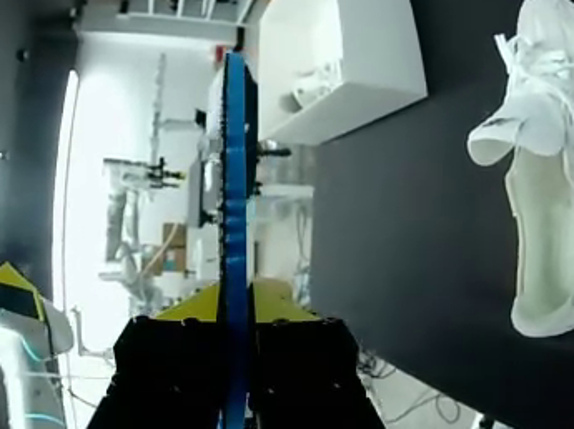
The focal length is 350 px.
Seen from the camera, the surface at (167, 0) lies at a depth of 13ft.
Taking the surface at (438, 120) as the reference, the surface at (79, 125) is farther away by 12ft.
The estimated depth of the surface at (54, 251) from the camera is 13ft.
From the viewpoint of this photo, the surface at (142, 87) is 14ft away.
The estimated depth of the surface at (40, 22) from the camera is 12ft.
